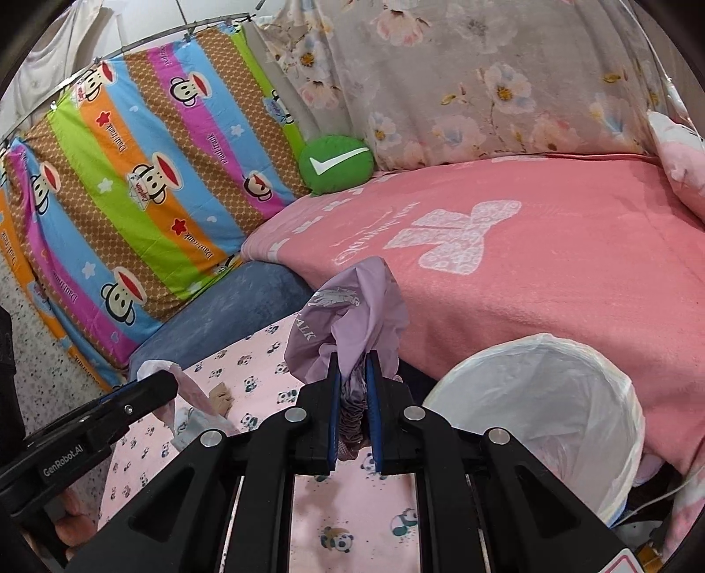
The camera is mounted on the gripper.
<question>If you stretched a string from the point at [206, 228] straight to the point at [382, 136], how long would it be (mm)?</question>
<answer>816 mm</answer>
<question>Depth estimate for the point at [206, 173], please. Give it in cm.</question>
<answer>89.1 cm</answer>
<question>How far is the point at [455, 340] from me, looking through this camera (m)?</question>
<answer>0.399 m</answer>
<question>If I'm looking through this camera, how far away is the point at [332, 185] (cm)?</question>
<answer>117.4 cm</answer>
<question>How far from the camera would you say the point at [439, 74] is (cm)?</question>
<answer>63.9 cm</answer>
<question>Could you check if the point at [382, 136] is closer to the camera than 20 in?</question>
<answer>No</answer>
